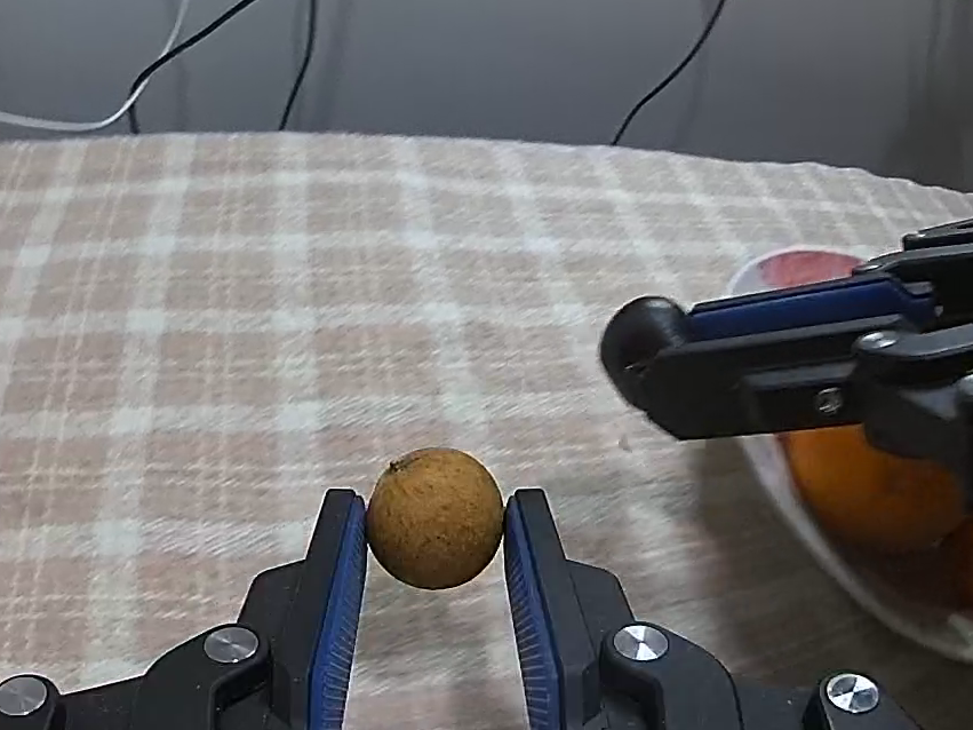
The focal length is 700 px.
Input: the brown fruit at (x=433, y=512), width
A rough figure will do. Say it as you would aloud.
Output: two centimetres
